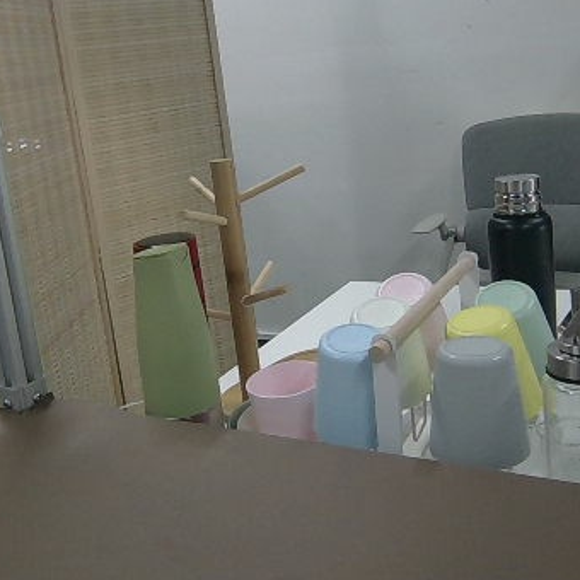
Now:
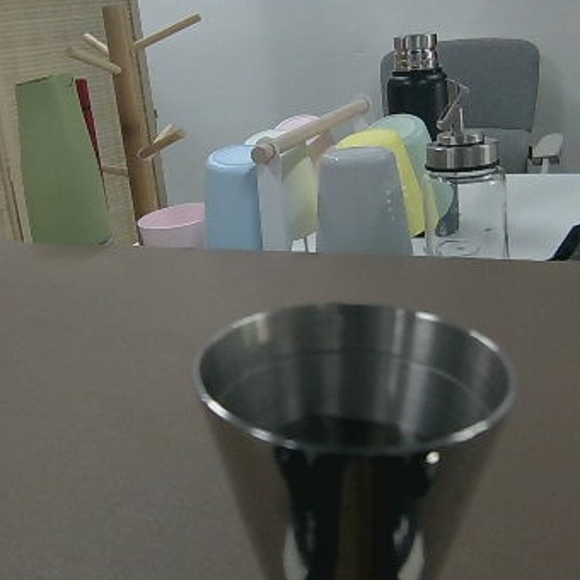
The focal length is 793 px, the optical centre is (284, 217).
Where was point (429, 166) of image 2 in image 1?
[550, 372]
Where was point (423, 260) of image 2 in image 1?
[552, 485]
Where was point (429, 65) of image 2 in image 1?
[532, 209]
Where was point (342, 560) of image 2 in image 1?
out of view
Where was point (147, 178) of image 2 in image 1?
[249, 321]
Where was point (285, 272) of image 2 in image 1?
[408, 491]
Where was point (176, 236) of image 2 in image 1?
[285, 407]
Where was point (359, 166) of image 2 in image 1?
[477, 367]
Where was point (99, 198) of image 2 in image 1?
[210, 364]
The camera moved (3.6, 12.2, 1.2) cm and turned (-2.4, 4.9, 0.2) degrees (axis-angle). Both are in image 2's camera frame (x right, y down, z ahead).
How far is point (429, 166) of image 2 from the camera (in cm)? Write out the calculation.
Match in image 1: (550, 372)
Lens distortion: small
Without the rotation = (550, 372) rotated by (2.4, -4.9, -0.2) degrees = (475, 334)
Disparity in y = 334 - 166 = 168 px
Pixels from centre = 334 - 217 = 117 px
Depth = (focal length * move down - pixels from centre * move ahead) / disparity = (793 * 12.2 - 117 * 1.2) / 168 = (9674.6 - 140.4) / 168 = 9534.2 / 168 = 56.8 cm
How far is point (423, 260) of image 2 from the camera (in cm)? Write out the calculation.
Match in image 1: (552, 485)
Lens distortion: small
Without the rotation = (552, 485) rotated by (2.4, -4.9, -0.2) degrees = (476, 442)
Disparity in y = 442 - 260 = 182 px
Pixels from centre = 442 - 217 = 225 px
Depth = (focal length * move down - pixels from centre * move ahead) / disparity = (793 * 12.2 - 225 * 1.2) / 182 = (9674.6 - 270) / 182 = 9404.6 / 182 = 51.7 cm
